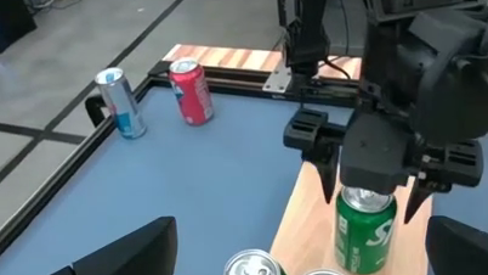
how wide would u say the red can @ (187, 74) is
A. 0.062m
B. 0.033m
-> A
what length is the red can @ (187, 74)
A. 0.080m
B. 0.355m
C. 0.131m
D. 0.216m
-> C
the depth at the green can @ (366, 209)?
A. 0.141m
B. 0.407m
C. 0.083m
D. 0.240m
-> B
